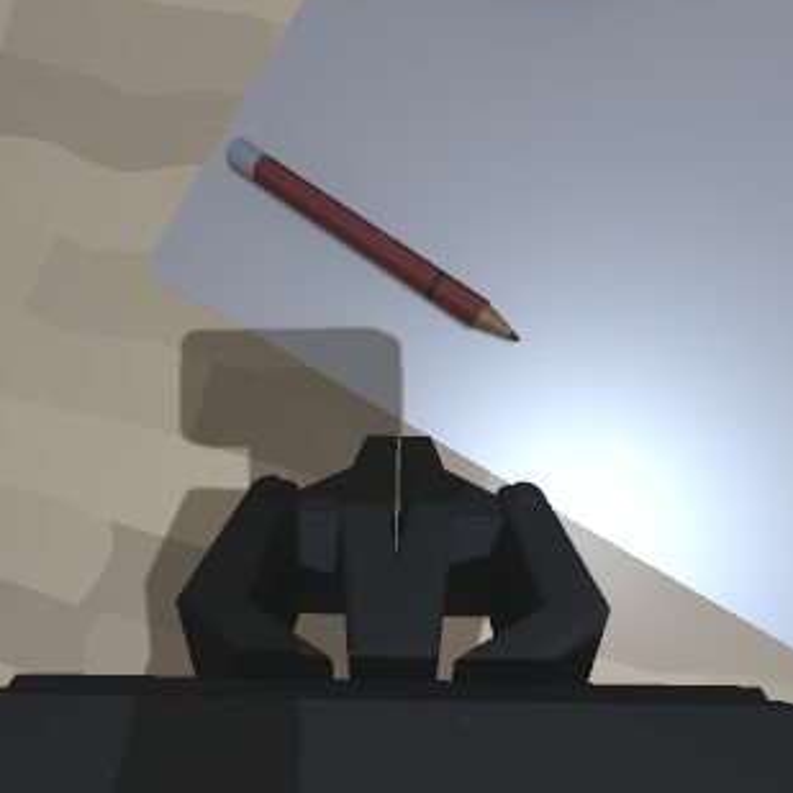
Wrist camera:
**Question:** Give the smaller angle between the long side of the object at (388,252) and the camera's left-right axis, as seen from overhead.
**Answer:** roughly 36°

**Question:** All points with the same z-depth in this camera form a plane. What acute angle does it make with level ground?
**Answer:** roughly 10°

